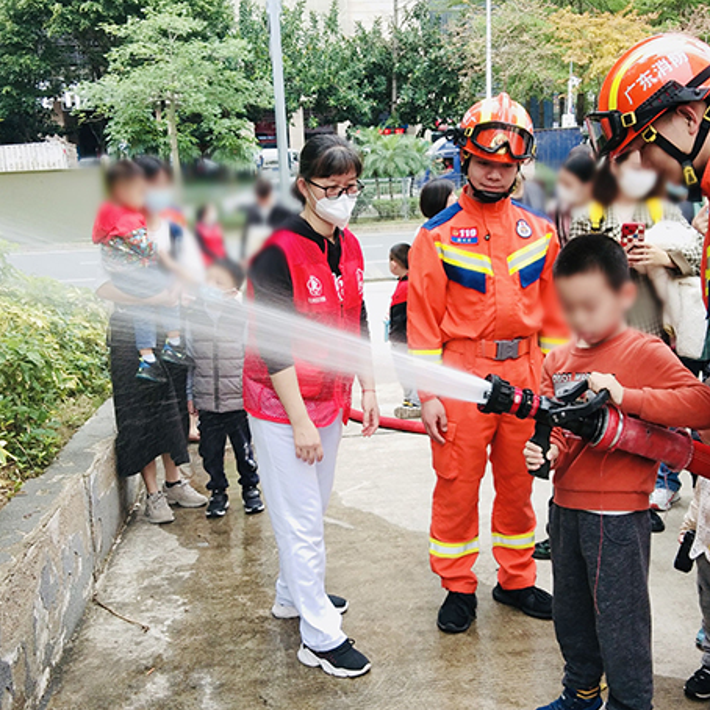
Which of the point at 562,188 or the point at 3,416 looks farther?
the point at 3,416

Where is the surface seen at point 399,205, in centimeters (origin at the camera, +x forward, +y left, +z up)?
(2357, -125, 416)

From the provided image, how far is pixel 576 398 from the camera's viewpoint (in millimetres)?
2293

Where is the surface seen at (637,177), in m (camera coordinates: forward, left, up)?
(2.31, -0.77, 0.49)

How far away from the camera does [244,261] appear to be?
2493 mm

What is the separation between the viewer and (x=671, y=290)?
3393 millimetres

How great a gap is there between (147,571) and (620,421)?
2.59 metres

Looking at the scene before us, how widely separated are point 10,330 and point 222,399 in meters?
1.16

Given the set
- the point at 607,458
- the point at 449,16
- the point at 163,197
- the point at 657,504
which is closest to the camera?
the point at 163,197

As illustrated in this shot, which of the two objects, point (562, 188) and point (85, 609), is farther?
point (85, 609)

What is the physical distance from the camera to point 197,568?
13.3 ft

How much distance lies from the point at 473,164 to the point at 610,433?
1.35 metres

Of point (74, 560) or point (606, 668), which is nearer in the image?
point (606, 668)

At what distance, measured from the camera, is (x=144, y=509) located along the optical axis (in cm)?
485

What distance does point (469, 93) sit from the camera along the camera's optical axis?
29558mm

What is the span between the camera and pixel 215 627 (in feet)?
11.4

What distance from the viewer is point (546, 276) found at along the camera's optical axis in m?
3.31

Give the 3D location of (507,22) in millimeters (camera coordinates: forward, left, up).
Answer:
(25510, -4585, 9974)

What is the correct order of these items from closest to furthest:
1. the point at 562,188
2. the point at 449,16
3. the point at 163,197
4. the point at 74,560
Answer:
the point at 163,197
the point at 562,188
the point at 74,560
the point at 449,16

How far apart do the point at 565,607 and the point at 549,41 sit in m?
24.8

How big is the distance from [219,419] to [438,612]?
1.85 meters

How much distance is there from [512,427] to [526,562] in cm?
61

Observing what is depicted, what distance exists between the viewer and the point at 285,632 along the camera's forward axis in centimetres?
343
